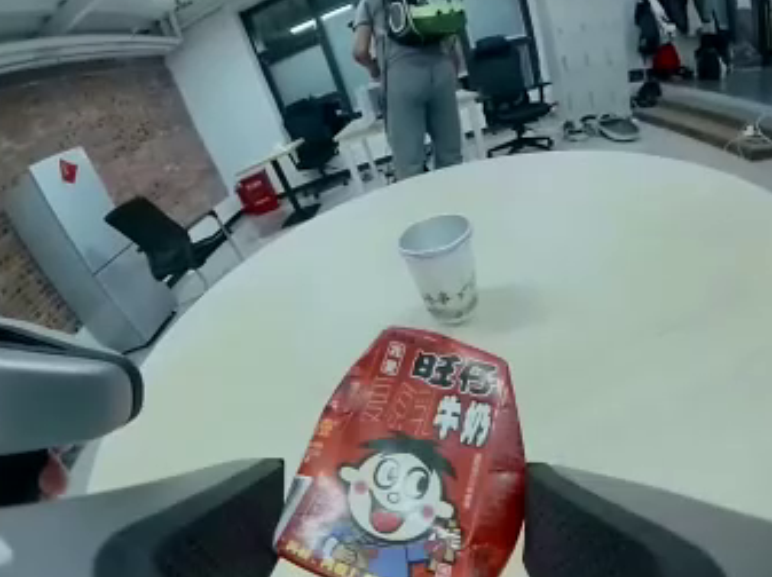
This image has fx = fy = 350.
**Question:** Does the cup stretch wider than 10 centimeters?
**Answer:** no

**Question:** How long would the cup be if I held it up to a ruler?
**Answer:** ~10.3 centimeters

